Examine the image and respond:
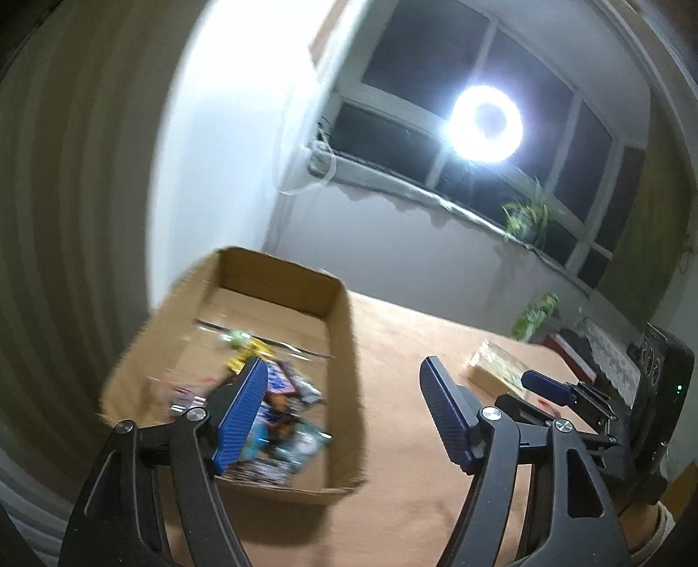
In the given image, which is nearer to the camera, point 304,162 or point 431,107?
point 304,162

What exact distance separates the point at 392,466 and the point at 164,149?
292 mm

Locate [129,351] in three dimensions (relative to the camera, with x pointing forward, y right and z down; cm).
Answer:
(13.2, -14.1, 4.0)

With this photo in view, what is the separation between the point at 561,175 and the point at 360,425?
2241 millimetres

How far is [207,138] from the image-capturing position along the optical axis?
0.18m

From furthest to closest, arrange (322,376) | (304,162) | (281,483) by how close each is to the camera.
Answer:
(304,162) → (322,376) → (281,483)

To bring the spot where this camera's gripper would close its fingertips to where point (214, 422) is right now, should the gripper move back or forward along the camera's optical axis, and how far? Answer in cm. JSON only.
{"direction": "back", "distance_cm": 6.2}

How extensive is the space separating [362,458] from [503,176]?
5.604ft

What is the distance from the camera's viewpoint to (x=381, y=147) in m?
1.38

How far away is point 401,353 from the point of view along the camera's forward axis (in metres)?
0.35

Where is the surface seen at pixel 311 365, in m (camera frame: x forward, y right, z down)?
(0.272, -0.034, 0.079)

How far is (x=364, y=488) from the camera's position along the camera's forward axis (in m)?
0.17

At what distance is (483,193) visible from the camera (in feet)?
3.04

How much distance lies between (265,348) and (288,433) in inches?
4.01

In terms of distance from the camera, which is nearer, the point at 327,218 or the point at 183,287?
the point at 183,287

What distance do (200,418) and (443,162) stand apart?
1.68 meters

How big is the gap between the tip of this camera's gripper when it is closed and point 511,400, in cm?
13.1

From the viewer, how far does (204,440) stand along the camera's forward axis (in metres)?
0.06

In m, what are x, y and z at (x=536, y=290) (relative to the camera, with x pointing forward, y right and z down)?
(0.965, 0.851, 0.002)

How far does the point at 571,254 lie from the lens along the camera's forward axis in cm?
170.7

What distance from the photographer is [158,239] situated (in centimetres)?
15.1

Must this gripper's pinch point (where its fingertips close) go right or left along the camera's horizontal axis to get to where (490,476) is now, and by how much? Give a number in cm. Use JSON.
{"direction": "right", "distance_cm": 3.7}

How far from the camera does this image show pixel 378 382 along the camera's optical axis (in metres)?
0.29

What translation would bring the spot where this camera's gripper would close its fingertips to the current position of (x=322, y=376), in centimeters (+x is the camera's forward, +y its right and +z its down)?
(13.5, -2.2, 5.3)

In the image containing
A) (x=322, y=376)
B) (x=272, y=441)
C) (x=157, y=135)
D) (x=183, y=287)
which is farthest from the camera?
(x=322, y=376)

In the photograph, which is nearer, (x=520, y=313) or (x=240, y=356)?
(x=240, y=356)

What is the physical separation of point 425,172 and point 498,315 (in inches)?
37.02
